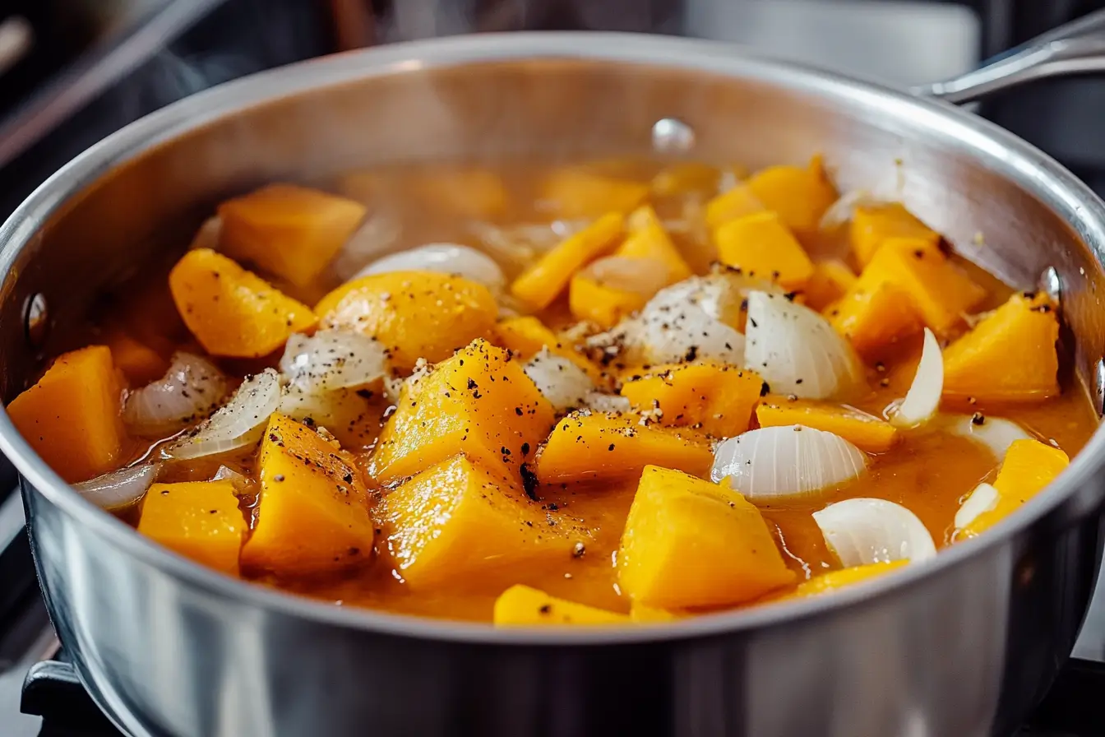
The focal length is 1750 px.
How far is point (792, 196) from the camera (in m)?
0.52
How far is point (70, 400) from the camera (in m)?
0.42
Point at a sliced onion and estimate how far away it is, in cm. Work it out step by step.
Pixel: (786, 462)
Edge pixels: (710, 469), (866, 457)
Size in the image = √((866 − 710)² + (469 − 457)²) = 156 px
Actual size ≈ 3.7 cm
Distance = focal length × actual size ÷ size in the image = 1750 × 3.7 ÷ 156 = 41.5 cm
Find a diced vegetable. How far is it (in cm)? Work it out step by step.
Pixel: (471, 528)
Edge pixels: (381, 517), (585, 540)
Size in the image = √((585 − 381)² + (540 − 517)²) = 205 px
Actual size ≈ 4.5 cm
Distance = focal length × actual size ÷ size in the image = 1750 × 4.5 ÷ 205 = 38.4 cm
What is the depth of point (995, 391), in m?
0.45
